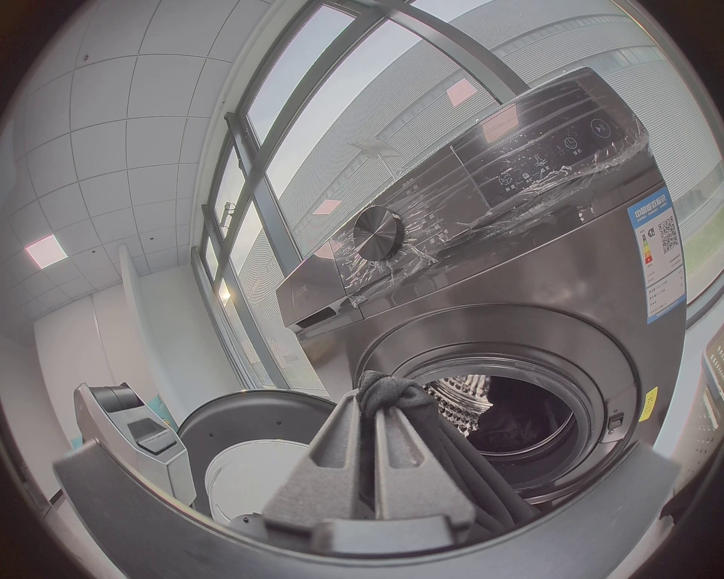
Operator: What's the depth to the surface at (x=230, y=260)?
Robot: 2.215 metres
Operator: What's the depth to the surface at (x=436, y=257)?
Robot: 0.180 metres
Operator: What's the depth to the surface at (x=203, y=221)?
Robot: 2.547 metres
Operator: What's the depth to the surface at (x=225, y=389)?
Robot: 2.515 metres
